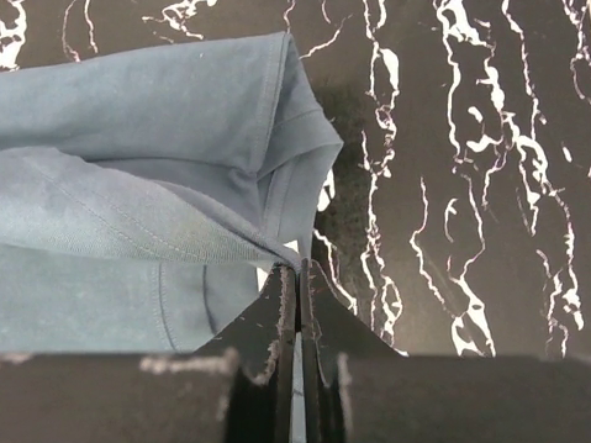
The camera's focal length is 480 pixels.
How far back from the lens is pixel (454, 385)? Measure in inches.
1.3 inches.

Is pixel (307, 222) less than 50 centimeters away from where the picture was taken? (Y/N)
Y.

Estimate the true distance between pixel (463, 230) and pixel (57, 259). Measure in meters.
0.252 meters.

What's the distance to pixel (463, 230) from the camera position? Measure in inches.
12.3 inches.

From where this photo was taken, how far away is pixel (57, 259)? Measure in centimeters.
28.7 centimeters.

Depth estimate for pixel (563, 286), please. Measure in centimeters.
31.7 centimeters.

